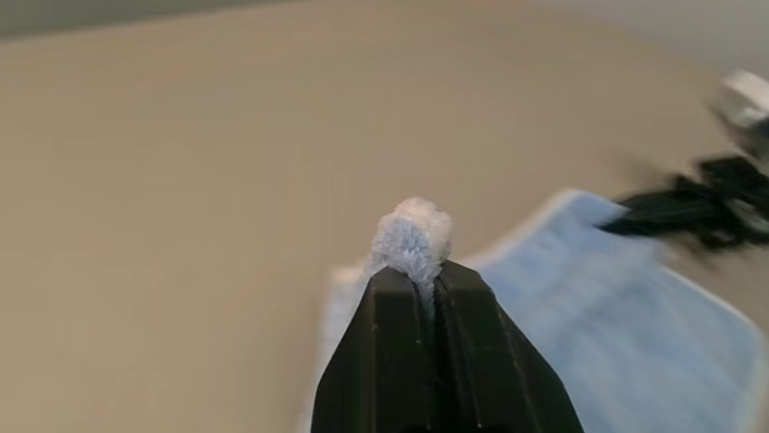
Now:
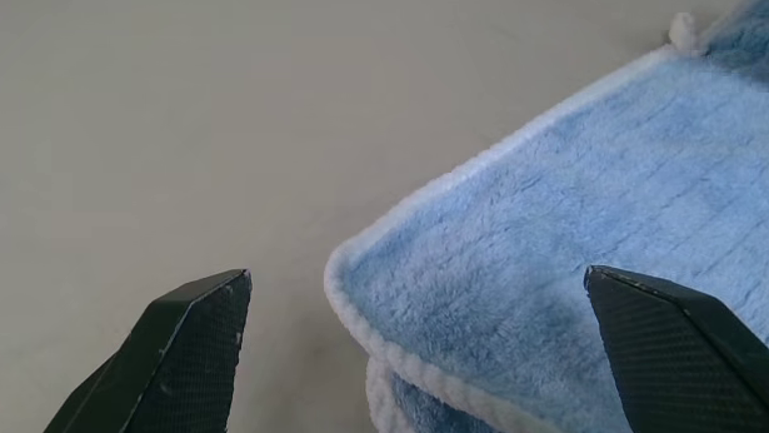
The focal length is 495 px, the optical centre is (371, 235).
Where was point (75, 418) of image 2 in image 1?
on the gripper
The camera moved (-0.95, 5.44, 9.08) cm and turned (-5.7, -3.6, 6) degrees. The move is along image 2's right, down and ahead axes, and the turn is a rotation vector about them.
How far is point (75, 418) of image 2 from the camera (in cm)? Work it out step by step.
Match in image 1: it moves with the camera, so can't triangulate
Depth ≈ 5.8 cm
